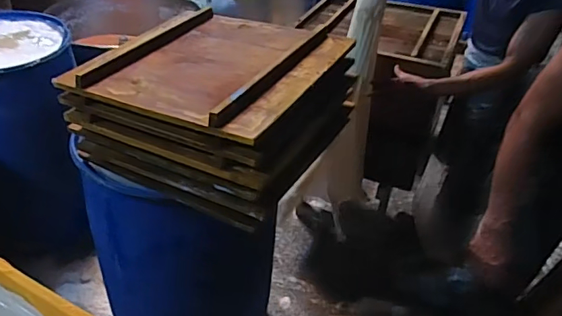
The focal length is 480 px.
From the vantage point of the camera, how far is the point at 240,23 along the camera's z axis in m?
1.284

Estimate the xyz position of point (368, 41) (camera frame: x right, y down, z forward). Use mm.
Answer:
(260, -353, 1493)

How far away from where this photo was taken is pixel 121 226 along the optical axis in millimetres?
1213

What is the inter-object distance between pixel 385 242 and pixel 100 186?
160.9 centimetres

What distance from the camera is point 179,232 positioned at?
1.259 m

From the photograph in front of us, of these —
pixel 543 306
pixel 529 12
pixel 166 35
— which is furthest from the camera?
pixel 543 306

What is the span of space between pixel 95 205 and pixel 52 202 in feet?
3.338

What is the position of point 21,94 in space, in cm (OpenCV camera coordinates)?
(-97.9, -24.0, 169.0)

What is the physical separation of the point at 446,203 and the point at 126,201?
1.281 metres

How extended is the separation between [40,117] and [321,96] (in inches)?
49.47

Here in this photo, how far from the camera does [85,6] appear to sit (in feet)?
8.271

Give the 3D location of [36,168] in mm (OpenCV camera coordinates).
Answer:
(-1037, 43, 1904)

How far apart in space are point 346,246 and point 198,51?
1.500 metres

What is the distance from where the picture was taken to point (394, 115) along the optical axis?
1.693 metres

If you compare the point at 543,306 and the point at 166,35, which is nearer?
the point at 166,35

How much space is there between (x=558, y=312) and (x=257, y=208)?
1.232 metres

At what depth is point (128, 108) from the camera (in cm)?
95.2

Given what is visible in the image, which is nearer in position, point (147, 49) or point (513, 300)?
point (147, 49)

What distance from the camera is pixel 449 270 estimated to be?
2074 millimetres

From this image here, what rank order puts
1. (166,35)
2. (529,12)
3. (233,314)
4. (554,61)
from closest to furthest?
(554,61)
(166,35)
(529,12)
(233,314)

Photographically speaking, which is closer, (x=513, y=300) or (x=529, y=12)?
(x=529, y=12)

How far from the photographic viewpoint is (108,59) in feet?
3.582

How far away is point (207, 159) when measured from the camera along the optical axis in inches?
35.86
